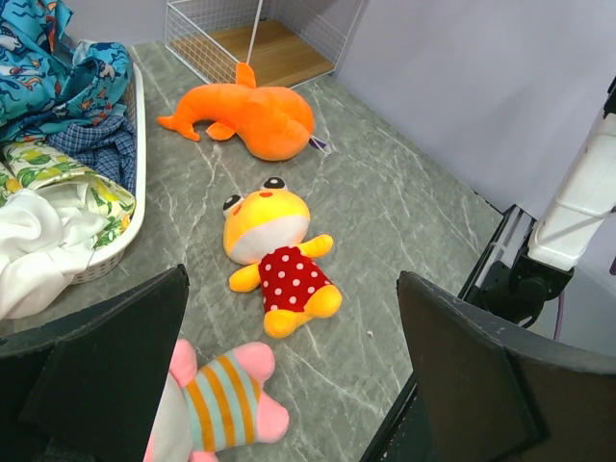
Measure the straight-line distance from the spot at (x=37, y=22) to the spot at (x=423, y=320). In millimeters, please.

562 mm

Which sits further from the lens, the spot at (x=393, y=71) or the spot at (x=179, y=252)?

The spot at (x=393, y=71)

What is the distance between the camera and the spot at (x=169, y=75), in millimeters?

655 mm

Camera-to-spot at (x=211, y=115) range, in millimeters?

575 mm

